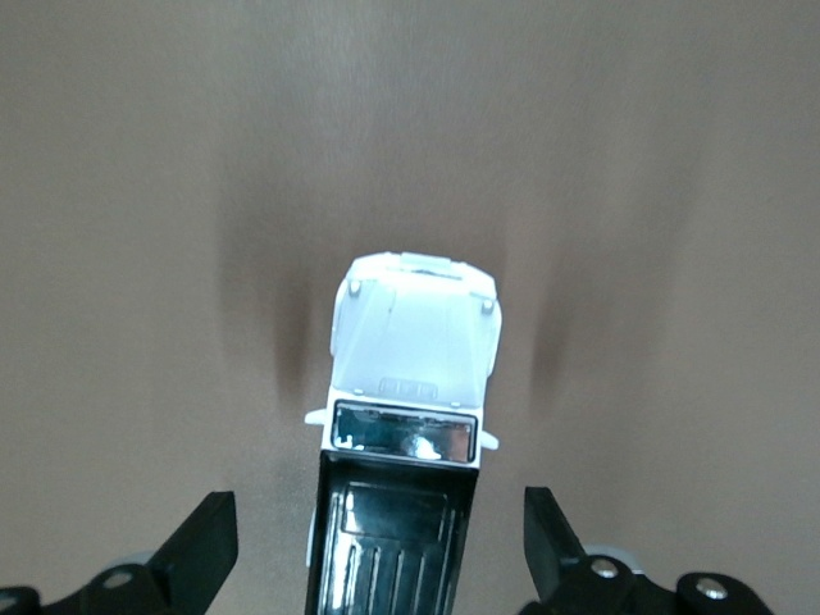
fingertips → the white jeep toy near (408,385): 51 mm
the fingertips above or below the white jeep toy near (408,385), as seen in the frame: below
